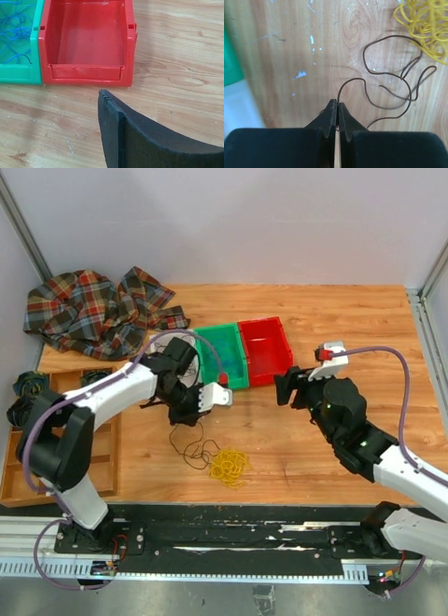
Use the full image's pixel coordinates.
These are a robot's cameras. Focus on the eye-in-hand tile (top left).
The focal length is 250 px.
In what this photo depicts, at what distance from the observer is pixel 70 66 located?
332 mm

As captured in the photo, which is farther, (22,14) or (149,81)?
(22,14)

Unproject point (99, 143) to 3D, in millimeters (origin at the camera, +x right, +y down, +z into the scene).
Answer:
(-17, 76, 336)

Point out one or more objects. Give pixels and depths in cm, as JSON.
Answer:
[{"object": "red bin", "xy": [85, 70], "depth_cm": 33.3}, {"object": "green bin", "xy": [3, 73], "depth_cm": 33.5}]

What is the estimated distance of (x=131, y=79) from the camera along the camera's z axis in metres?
0.336

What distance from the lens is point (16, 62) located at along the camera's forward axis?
38.4cm

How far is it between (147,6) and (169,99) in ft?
0.534

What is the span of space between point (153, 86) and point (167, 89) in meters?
0.018

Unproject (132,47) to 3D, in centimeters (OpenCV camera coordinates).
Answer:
(2.3, -4.4, 31.6)

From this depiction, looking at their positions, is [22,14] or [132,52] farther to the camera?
[22,14]

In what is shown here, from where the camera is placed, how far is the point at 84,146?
33.5 centimetres

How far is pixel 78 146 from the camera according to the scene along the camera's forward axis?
1.096 ft

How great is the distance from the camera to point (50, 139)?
0.337 meters

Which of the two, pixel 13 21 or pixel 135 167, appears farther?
pixel 13 21

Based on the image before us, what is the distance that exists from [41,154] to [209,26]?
1.006 feet

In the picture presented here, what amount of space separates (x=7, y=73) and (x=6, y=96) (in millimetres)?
46

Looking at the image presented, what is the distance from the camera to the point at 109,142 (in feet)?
0.406

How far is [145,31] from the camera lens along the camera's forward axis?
16.09 inches
